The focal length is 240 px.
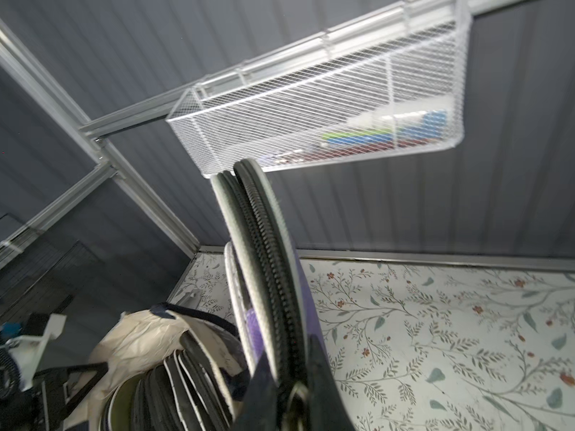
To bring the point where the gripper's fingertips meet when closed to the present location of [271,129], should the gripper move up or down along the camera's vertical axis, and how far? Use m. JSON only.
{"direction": "up", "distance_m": 0.166}

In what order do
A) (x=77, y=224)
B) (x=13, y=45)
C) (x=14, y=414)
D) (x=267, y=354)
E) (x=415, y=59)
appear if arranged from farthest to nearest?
(x=77, y=224) → (x=13, y=45) → (x=14, y=414) → (x=415, y=59) → (x=267, y=354)

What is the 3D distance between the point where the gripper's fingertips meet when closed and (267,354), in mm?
23

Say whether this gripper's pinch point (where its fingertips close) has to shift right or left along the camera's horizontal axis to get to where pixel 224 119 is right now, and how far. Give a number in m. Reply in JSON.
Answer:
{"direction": "left", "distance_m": 0.096}

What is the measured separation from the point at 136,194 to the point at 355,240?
2.187 feet

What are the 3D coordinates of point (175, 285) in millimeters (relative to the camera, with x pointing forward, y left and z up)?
(830, 372, -218)

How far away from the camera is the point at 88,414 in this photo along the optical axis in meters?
0.378

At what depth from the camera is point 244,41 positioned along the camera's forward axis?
379mm

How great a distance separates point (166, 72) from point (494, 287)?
74.8 cm

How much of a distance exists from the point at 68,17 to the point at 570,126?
83.0 cm

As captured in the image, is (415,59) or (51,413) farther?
(51,413)

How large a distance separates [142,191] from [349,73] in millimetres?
723

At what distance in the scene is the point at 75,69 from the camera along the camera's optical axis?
0.539m

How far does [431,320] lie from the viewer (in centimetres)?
46.8

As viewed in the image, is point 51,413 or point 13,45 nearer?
point 51,413

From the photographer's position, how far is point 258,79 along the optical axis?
38.6 cm

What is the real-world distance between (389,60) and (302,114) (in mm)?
118

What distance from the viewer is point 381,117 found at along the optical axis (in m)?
0.296

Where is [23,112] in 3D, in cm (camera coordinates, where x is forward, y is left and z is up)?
(57.0, 59.8, 21.7)

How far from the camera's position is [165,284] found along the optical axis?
32.65 inches

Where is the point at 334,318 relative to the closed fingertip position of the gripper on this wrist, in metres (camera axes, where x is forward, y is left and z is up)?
(0.453, -0.103, -0.168)

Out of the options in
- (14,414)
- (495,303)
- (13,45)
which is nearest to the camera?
(14,414)

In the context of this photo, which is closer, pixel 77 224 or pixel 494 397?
pixel 494 397

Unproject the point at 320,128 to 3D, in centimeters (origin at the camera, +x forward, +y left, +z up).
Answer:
(33.5, -4.7, 11.3)

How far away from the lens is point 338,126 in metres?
0.325

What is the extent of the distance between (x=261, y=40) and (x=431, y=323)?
1.839ft

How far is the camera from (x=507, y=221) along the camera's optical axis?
0.430m
